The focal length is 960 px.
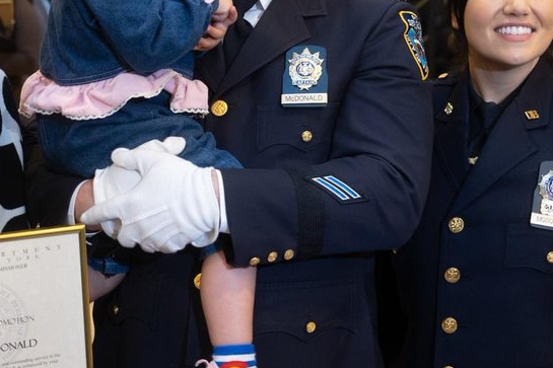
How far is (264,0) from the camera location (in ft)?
5.99

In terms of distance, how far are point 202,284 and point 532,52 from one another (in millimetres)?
799

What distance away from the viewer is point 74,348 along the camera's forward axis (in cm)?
152

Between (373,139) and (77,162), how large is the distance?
558 mm

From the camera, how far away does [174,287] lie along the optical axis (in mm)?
1742

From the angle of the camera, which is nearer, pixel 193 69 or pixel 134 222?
pixel 134 222

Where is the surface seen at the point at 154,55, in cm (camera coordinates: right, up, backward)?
(-22, 23, -170)

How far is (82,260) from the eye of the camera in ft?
4.92

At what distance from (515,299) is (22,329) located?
3.06ft

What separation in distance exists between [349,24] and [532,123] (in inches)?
17.1

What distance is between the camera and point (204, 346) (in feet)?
5.69

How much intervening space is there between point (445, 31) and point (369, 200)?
190 inches

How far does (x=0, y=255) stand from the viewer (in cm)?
145

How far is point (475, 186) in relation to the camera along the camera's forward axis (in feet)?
6.22

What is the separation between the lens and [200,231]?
1558mm

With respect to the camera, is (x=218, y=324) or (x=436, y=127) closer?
(x=218, y=324)

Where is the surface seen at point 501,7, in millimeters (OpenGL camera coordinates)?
(450, 353, -1885)

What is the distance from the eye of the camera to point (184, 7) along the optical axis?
5.61 ft

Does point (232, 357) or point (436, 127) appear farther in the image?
point (436, 127)

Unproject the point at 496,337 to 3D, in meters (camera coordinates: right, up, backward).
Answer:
(0.43, -0.30, -1.88)

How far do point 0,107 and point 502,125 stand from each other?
1.00m
